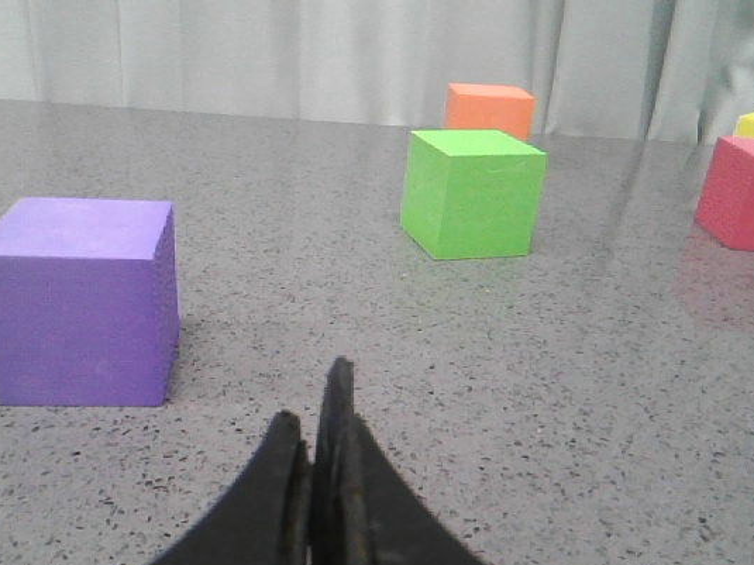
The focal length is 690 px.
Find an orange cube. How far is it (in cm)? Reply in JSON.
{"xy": [475, 106], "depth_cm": 57.0}
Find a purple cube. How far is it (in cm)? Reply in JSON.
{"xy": [75, 281], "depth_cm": 23.3}
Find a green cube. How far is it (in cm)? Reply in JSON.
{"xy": [472, 179], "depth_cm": 38.5}
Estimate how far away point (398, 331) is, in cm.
32.1
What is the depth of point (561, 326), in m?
0.335
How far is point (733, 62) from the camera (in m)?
0.715
